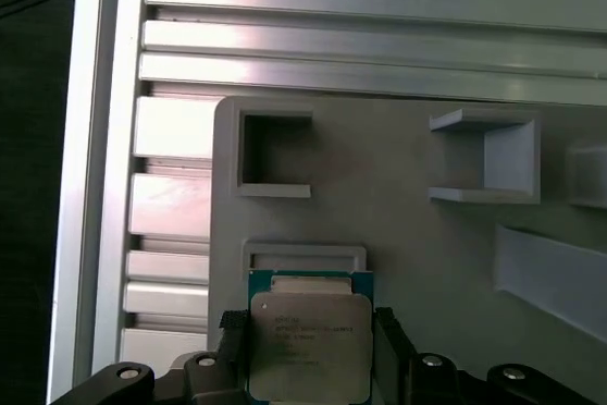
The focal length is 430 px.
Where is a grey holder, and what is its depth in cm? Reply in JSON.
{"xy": [493, 144], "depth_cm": 20.4}
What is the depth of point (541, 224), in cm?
21.3
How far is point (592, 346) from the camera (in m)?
0.21
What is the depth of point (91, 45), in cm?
22.3
